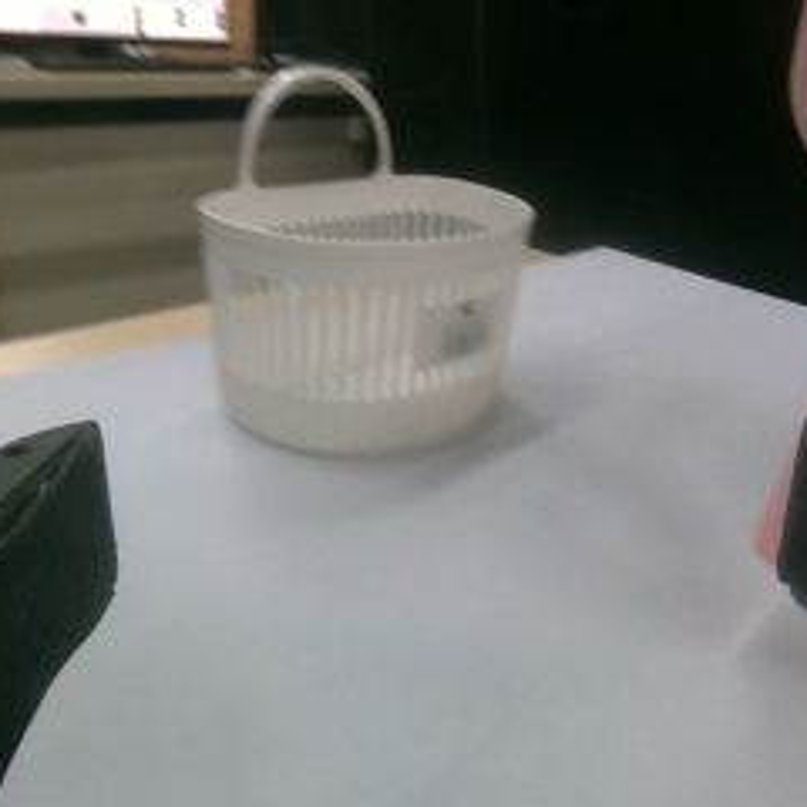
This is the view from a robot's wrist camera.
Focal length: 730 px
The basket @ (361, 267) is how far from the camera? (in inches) approximately 11.1in
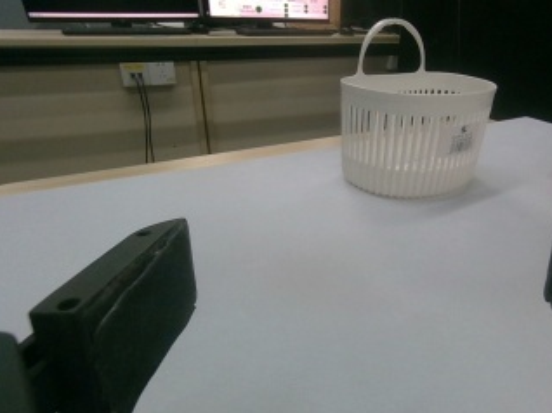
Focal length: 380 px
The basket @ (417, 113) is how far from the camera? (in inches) approximately 12.6in
